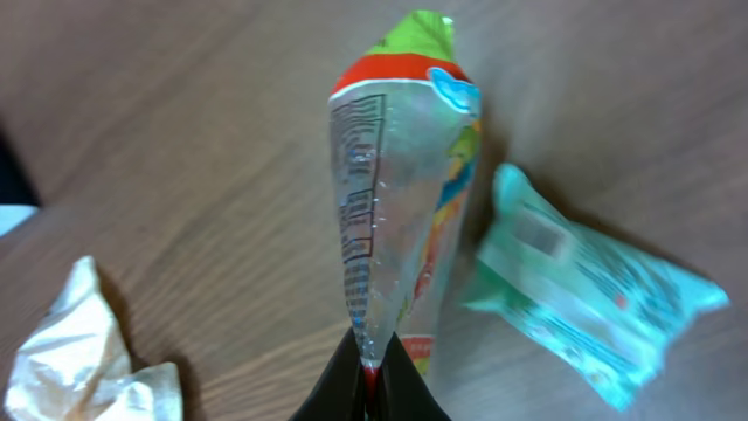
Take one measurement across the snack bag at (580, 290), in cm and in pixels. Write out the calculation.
Real size: about 6.7 cm
Edge pixels: (547, 348), (611, 239)
Size in pixels = sqrt((611 - 547)^2 + (348 - 239)^2) = 126 px
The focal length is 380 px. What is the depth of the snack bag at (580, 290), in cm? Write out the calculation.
Depth = focal length * real size / size in pixels = 380 * 6.7 / 126 = 20.2 cm
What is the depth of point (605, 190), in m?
0.20
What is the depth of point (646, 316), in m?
0.19
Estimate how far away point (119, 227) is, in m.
0.32
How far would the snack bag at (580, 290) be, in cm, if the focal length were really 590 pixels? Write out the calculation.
Depth = focal length * real size / size in pixels = 590 * 6.7 / 126 = 31.4 cm
